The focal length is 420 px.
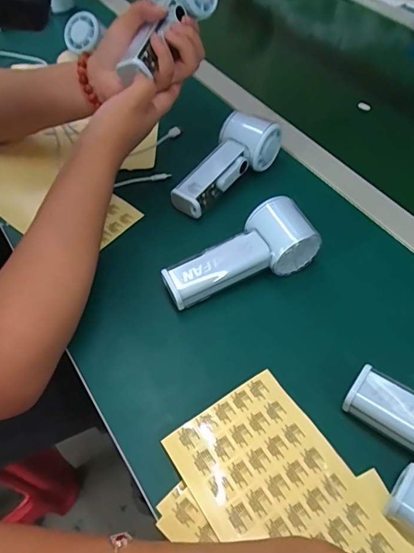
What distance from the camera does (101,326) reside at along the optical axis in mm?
390

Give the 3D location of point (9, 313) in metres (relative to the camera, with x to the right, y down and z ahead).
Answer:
(-0.152, 0.028, 0.324)

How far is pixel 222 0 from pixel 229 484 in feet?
5.841

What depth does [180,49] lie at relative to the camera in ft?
1.408

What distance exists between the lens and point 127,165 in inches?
20.54

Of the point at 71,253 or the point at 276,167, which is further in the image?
the point at 276,167

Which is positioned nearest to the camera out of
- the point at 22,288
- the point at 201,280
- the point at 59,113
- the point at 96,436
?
the point at 22,288

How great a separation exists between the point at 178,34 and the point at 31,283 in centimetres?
29.3

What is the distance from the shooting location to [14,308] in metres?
0.325

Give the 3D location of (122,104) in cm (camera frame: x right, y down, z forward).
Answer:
(-7.8, -15.8, 38.9)

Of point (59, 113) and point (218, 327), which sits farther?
point (59, 113)

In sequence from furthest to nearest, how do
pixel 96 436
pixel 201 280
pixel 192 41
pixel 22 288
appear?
1. pixel 96 436
2. pixel 192 41
3. pixel 201 280
4. pixel 22 288

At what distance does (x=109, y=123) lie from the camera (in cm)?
38.2

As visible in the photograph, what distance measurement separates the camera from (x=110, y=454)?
3.407 feet

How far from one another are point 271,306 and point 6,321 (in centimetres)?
23.3

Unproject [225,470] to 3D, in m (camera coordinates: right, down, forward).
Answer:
(0.013, 0.141, 0.306)

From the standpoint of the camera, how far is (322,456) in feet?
1.033

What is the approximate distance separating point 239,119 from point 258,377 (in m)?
0.308

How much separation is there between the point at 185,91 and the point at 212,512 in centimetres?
47.8

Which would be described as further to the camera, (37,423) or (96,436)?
(96,436)

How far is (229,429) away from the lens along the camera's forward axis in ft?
1.067

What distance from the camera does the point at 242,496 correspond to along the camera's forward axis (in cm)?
29.5

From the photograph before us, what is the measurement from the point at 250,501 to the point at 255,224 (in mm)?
240
